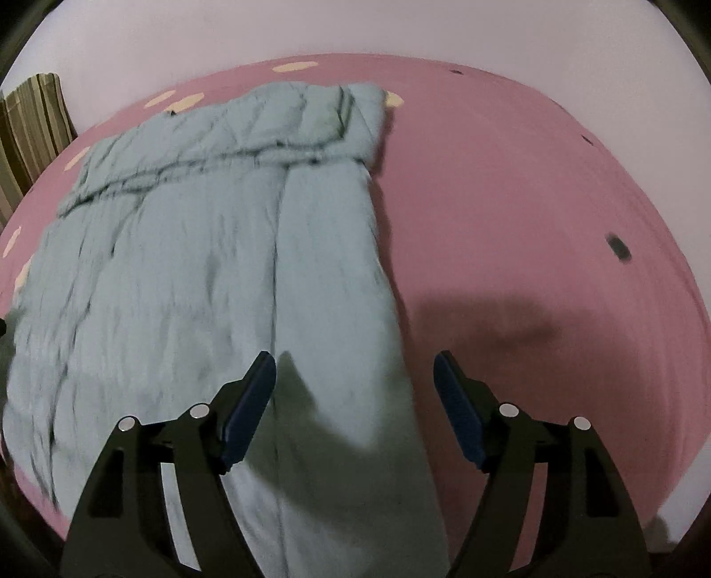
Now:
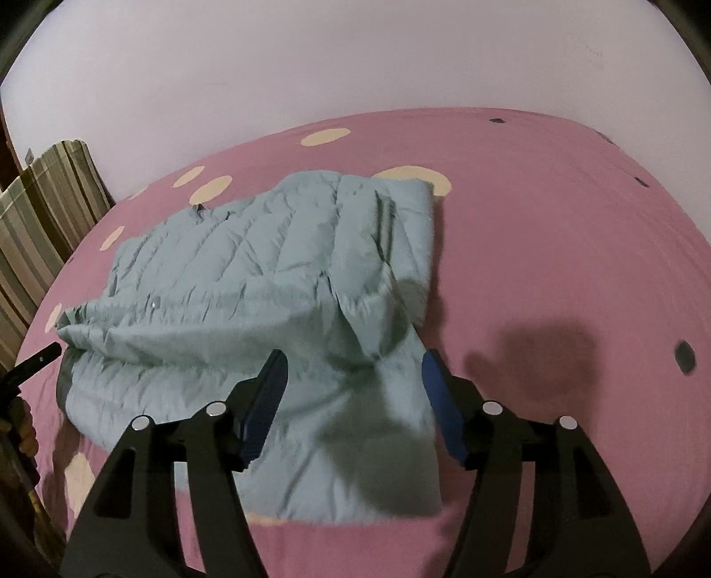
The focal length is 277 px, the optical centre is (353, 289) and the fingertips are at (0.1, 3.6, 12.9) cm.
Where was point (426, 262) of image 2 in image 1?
[377, 131]
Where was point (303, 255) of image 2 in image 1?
[274, 125]
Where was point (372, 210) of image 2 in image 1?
[336, 93]
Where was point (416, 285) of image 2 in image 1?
[369, 142]
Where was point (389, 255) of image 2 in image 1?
[347, 123]
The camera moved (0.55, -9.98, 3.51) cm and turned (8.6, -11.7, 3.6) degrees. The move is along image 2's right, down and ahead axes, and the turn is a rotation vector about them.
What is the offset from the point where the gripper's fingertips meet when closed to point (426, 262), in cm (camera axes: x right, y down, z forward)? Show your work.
Match in image 1: (377, 131)
Lens distortion: too large to triangulate
Depth by eye ≈ 21.8 cm
Right of the camera ≈ 5.9 cm
Down from the camera ≈ -2.2 cm
From the fingertips = (right, down, depth) - fingertips = (5.9, -2.2, 21.8) - (0.1, 3.6, 12.9) = (5.8, -5.8, 8.9) cm
Between the fingers? no
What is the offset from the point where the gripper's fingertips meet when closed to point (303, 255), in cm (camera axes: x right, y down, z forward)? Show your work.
Match in image 1: (274, 125)
Lens distortion: too large to triangulate
Depth by eye ≈ 24.2 cm
Right of the camera = (x - centre x) · depth / focal length = (303 - 353) · 24.2 / 277 = -4.4 cm
Down from the camera = (y - centre y) · depth / focal length = (255 - 289) · 24.2 / 277 = -3.0 cm
From the fingertips = (right, down, depth) - fingertips = (-4.4, -3.0, 24.2) - (0.1, 3.6, 12.9) = (-4.5, -6.6, 11.3) cm
Between the fingers? no
